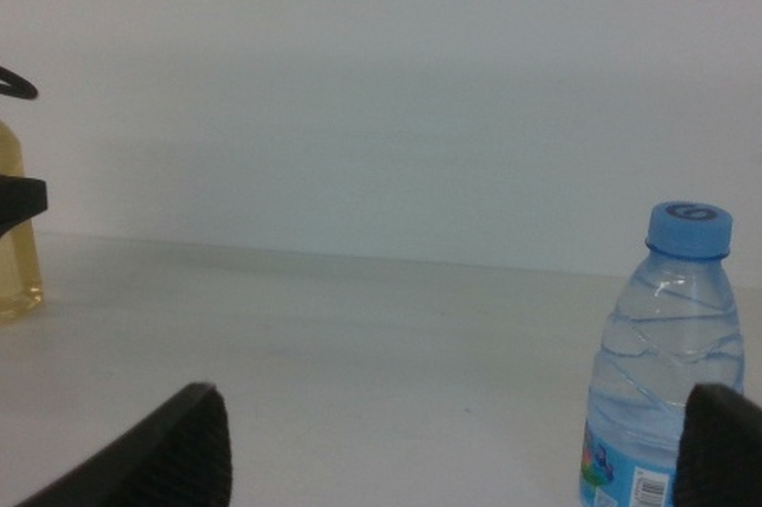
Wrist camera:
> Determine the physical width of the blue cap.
0.031 metres
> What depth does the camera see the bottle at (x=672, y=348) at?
0.310 metres
